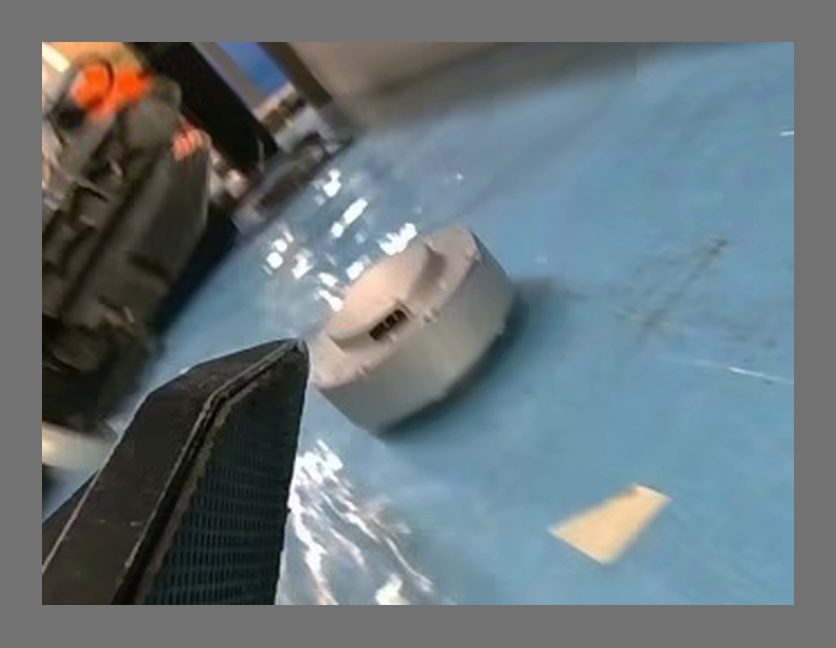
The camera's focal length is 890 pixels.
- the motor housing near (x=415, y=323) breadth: 3.6 inches
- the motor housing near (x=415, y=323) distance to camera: 14.5 inches
